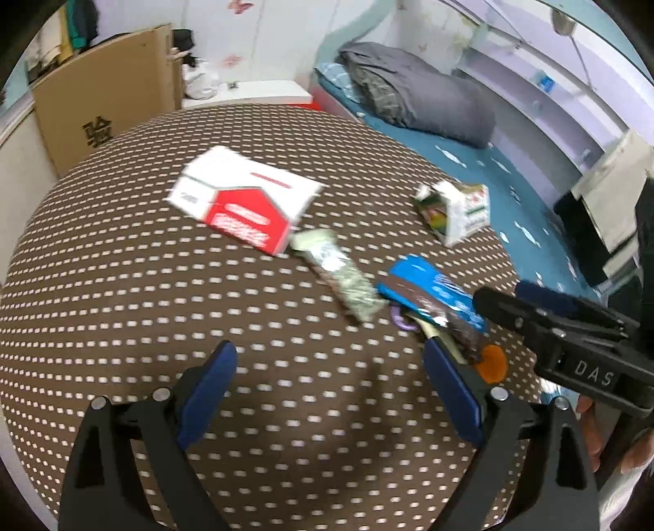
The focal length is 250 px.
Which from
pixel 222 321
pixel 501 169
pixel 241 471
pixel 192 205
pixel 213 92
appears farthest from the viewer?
pixel 501 169

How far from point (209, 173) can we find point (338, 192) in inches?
4.46

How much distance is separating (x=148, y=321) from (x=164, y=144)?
0.202m

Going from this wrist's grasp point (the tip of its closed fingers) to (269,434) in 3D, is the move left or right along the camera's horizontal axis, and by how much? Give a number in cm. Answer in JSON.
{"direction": "left", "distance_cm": 3.2}

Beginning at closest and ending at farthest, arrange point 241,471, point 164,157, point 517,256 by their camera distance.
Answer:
point 241,471 < point 164,157 < point 517,256

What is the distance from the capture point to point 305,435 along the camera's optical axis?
0.384ft

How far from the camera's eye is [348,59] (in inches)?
38.88

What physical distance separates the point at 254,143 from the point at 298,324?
19.7cm

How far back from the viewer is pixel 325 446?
0.116 meters

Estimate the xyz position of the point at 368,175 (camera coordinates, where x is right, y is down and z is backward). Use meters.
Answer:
(0.040, -0.100, -0.244)

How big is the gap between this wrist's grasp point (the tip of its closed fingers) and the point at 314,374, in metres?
0.026

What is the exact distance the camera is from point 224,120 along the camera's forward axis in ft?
0.812

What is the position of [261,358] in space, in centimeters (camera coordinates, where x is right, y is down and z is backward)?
(-3.9, 4.9, -13.4)

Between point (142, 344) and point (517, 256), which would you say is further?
point (517, 256)

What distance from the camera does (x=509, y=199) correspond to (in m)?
0.966

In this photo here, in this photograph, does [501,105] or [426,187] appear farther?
[501,105]

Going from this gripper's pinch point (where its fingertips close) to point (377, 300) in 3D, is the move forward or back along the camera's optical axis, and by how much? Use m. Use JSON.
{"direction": "forward", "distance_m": 0.029}

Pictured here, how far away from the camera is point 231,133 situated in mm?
235

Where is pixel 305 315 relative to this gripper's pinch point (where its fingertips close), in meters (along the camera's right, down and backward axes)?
(-0.015, -0.008, -0.023)

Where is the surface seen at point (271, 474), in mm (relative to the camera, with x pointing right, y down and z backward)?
(-31, 108, -100)

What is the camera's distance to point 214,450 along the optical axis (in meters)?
0.099

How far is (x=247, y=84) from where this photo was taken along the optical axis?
101.4cm

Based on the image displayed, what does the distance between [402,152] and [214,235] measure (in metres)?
0.253

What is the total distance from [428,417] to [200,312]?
15.9cm

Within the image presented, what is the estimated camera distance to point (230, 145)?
223 mm

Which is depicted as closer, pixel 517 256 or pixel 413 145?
pixel 517 256

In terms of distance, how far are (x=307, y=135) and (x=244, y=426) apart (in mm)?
285
